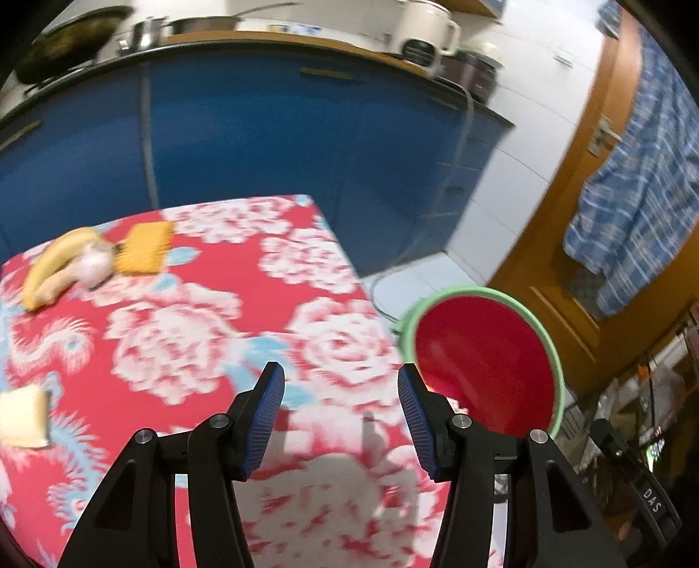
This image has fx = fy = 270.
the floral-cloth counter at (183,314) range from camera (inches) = 8
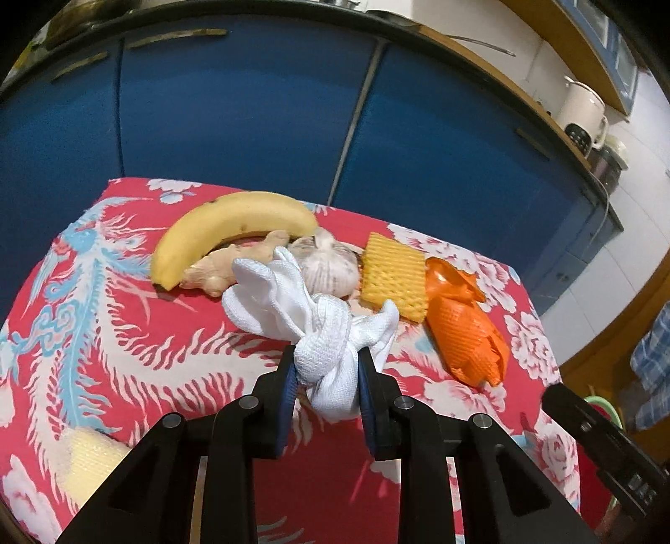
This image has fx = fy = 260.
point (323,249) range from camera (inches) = 7
